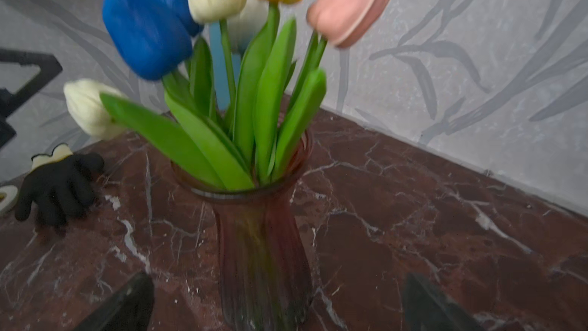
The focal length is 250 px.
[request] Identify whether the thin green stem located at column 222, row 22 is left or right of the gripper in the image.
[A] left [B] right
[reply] A
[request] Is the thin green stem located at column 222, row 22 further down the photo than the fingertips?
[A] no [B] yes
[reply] A
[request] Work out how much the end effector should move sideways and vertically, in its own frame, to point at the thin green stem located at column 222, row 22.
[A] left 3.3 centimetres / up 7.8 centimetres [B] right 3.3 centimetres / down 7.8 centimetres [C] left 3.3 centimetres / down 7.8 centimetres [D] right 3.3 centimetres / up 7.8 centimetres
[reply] A
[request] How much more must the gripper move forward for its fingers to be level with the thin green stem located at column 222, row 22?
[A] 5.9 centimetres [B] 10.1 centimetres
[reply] B
